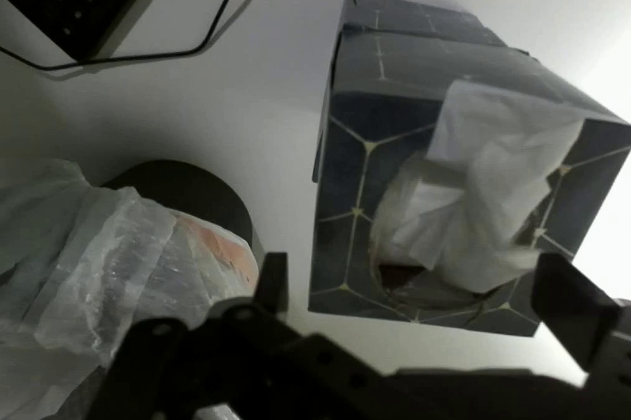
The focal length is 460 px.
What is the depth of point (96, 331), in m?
0.238
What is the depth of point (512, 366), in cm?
63.9
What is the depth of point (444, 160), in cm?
16.4
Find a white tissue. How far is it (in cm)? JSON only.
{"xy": [453, 214], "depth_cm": 17.8}
